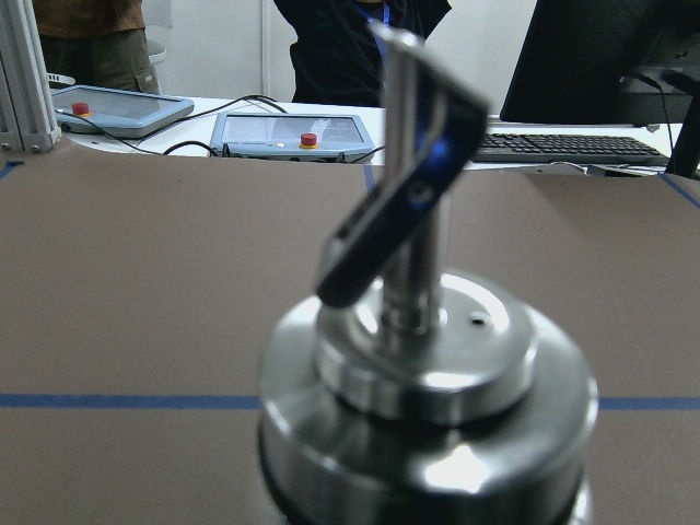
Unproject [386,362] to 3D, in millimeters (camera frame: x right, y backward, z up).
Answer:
(9, -127, -25)

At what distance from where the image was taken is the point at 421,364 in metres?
0.12

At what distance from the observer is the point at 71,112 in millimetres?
966

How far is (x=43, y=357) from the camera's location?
315mm

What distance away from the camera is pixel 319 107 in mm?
1231

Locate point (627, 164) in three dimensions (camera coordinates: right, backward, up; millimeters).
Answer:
(567, -1038, 198)

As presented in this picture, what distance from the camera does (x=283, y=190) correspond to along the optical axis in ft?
1.83

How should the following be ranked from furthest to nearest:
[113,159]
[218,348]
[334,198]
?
[113,159] → [334,198] → [218,348]

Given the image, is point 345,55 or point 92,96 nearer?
point 92,96

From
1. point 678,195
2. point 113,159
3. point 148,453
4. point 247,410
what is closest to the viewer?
point 148,453

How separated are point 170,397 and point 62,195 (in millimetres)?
317

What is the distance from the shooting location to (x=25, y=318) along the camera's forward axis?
34.4 centimetres

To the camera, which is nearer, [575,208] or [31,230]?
[31,230]

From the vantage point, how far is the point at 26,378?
298 millimetres

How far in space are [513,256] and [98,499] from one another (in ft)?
1.23

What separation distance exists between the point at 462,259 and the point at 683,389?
7.60 inches

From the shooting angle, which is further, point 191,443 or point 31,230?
point 31,230

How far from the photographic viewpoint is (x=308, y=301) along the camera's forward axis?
0.16m

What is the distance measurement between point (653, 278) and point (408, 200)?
0.43 meters

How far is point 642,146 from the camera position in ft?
3.67

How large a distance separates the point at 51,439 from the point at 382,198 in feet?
0.80

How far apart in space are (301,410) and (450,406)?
3.8 centimetres

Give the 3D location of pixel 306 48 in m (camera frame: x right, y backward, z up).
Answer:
(-0.131, -1.492, 0.626)
